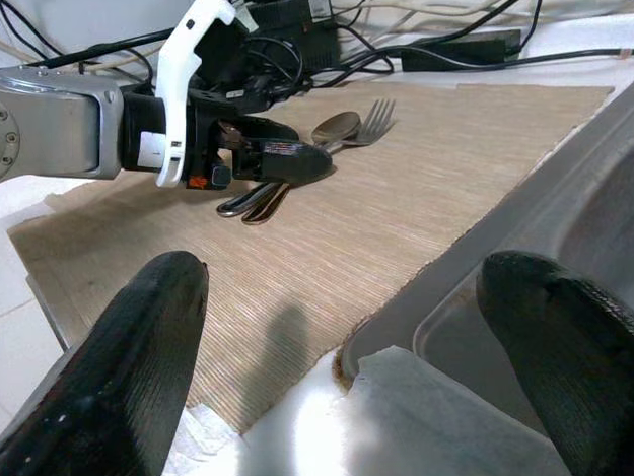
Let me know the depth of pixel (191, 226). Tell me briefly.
Around 26.7 centimeters.

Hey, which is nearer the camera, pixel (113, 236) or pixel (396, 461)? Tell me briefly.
Going with pixel (396, 461).

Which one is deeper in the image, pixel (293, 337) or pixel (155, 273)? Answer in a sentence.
Pixel (293, 337) is the more distant one.

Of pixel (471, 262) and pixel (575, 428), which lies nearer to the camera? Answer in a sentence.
I'd say pixel (575, 428).

